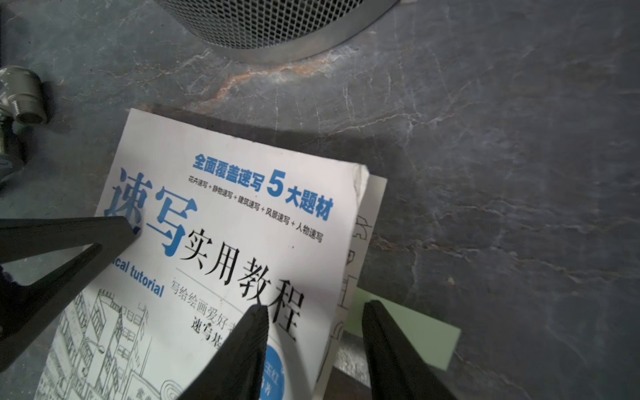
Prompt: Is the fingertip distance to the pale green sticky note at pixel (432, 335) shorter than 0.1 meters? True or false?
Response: True.

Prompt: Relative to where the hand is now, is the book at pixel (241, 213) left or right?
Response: Left, as far as I can tell.

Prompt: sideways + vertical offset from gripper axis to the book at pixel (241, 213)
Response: Move 0.041 meters to the left and 0.025 meters up.

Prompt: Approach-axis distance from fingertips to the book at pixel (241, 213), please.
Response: The book at pixel (241, 213) is 0.041 meters ahead.

